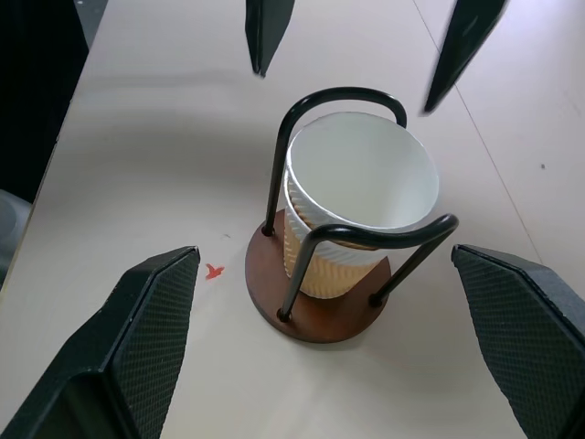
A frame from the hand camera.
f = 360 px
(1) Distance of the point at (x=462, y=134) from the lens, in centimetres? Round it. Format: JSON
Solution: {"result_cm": 37}
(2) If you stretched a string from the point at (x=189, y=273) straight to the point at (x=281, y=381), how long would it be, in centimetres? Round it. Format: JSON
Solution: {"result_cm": 16}
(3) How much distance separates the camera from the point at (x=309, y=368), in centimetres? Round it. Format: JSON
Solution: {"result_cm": 23}
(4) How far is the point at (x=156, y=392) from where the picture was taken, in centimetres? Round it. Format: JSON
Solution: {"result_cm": 7}
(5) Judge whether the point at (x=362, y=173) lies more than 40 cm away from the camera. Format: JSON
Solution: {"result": false}
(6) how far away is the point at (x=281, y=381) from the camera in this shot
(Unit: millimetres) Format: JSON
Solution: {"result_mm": 224}
